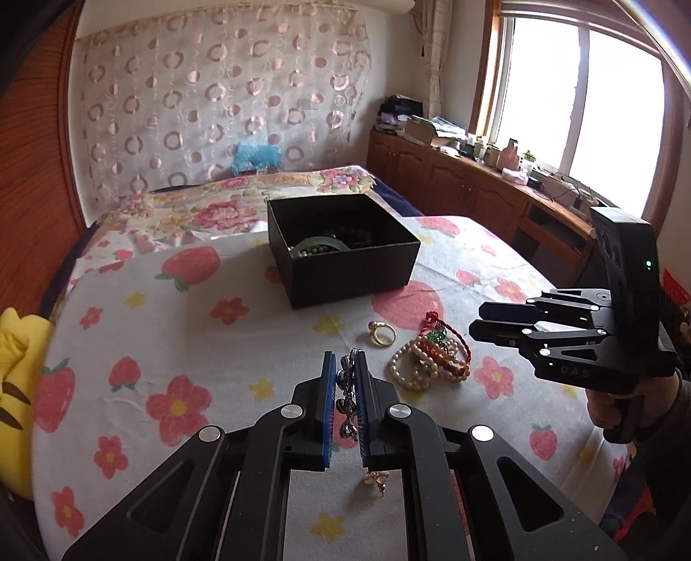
Question: how far is it the spot at pixel (309, 118) to the spot at pixel (427, 91)
I need it in m.
Answer: 0.99

Question: Estimate, in the real 3D scene, the distance from the spot at pixel (277, 205) to the spot at pixel (457, 108). I need it in m.
Answer: 2.11

Question: From the camera, how far is the spot at pixel (257, 75)? I need it in m.
Answer: 1.35

Question: How far does the camera sit from the spot at pixel (309, 118)? I need it in m.
Answer: 1.74

Question: Is the spot at pixel (350, 157) more distant from the camera than 3 meters? Return a boolean.
Answer: false

